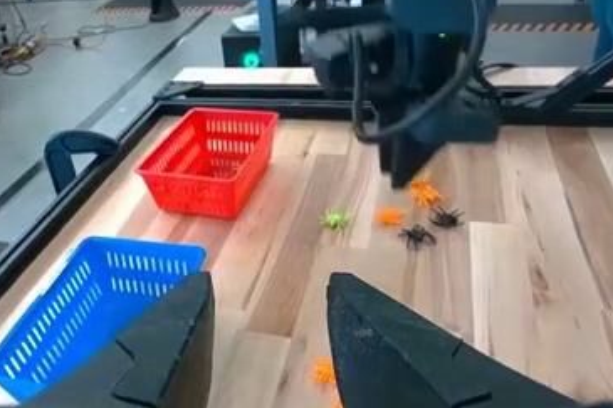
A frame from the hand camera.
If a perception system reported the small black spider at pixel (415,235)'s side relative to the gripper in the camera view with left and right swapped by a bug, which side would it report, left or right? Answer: left
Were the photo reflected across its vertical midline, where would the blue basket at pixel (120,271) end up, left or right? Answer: right
